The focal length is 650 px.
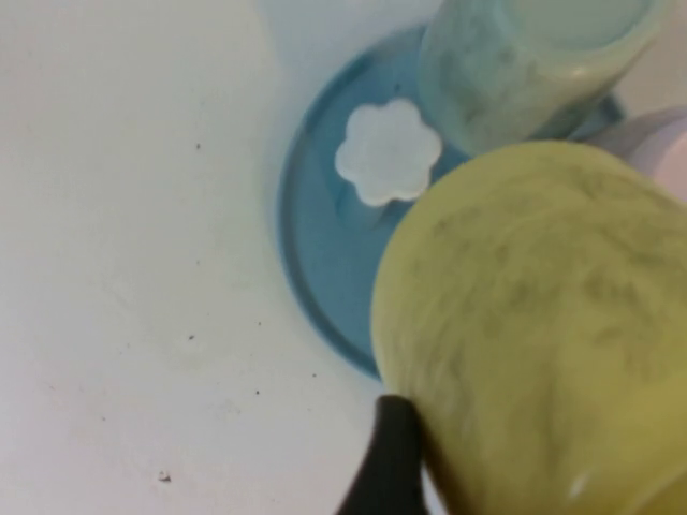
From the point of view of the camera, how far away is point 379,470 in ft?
0.312

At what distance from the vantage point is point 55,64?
341 millimetres

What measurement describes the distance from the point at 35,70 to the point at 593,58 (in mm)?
277

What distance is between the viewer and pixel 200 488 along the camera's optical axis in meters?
0.347

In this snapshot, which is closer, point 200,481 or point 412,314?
point 412,314

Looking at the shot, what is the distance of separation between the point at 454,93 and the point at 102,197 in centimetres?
19.5

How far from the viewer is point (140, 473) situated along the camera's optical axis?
0.347 m

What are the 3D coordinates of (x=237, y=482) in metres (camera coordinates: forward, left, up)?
(0.348, 0.055, -0.112)

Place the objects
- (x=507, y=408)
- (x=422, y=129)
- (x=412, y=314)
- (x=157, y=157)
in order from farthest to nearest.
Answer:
1. (x=157, y=157)
2. (x=422, y=129)
3. (x=412, y=314)
4. (x=507, y=408)

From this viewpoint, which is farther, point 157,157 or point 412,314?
point 157,157

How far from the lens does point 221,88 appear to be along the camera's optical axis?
0.343 metres

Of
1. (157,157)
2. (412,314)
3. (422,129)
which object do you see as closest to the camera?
(412,314)

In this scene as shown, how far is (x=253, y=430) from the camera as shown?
13.66 inches

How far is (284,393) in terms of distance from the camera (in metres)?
0.347

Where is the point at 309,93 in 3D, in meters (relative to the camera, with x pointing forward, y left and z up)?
(0.342, 0.017, 0.093)

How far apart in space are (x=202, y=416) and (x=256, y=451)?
0.034m

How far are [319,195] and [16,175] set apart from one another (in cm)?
15.7

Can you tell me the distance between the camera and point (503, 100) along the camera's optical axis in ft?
0.747

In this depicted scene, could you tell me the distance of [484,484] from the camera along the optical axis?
9.0 cm

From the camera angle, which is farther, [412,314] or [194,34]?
[194,34]

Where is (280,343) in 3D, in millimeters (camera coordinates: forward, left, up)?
(345, 32, -38)

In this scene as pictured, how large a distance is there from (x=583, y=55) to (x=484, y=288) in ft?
0.424
